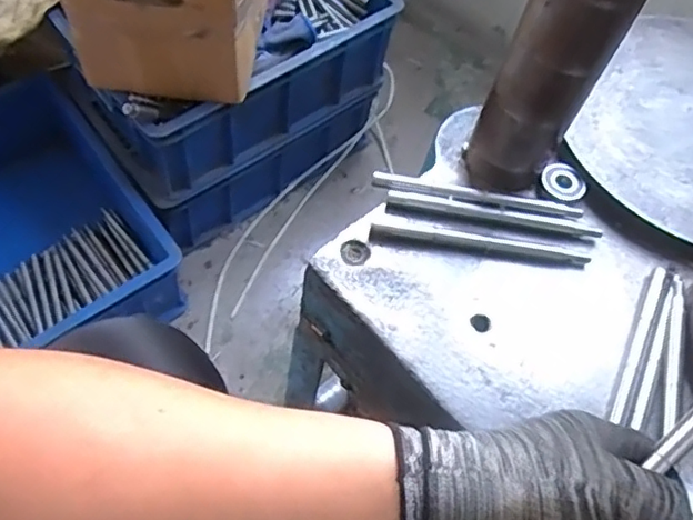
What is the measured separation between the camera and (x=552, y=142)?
1.622 ft

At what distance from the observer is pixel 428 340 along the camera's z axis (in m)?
0.46

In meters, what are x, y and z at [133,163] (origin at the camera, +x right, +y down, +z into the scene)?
(-0.288, -0.130, 0.857)

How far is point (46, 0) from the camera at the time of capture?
2.608 feet

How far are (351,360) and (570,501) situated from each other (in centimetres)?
25.1

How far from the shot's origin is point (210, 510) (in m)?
0.30

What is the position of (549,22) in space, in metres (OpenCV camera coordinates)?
(0.126, -0.148, 0.398)

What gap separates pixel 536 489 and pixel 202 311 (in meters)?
0.69

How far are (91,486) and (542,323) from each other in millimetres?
318

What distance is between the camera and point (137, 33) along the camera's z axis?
0.67 m

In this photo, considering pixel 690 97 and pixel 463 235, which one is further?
pixel 690 97

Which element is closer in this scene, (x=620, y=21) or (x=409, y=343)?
(x=620, y=21)

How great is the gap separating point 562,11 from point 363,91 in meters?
0.59

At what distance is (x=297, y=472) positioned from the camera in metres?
0.30

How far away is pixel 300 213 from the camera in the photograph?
3.284 feet

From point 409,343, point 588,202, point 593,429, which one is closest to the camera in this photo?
point 593,429

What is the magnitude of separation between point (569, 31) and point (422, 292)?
20.0cm

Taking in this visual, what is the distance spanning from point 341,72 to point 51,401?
2.219ft

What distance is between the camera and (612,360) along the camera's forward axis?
0.47 m

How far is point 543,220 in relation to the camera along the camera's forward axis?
0.51 m

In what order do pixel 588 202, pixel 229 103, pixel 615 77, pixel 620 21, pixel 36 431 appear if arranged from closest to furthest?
pixel 36 431 < pixel 620 21 < pixel 588 202 < pixel 615 77 < pixel 229 103

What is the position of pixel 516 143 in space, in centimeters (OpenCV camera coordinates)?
(12.9, -8.9, 49.4)

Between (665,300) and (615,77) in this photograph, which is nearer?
(665,300)
